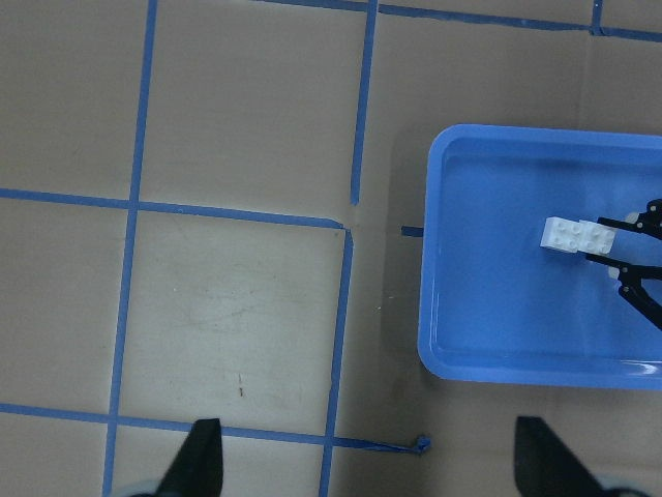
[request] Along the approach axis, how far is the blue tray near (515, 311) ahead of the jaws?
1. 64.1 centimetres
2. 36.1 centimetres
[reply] 2.
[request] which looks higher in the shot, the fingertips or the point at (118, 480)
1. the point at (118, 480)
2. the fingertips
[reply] 2.
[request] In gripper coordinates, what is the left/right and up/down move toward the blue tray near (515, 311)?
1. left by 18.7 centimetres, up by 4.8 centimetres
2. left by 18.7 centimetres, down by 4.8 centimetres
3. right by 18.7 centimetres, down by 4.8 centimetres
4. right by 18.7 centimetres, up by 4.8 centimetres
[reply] 3.
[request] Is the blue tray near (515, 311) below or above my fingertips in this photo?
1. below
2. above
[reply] 2.
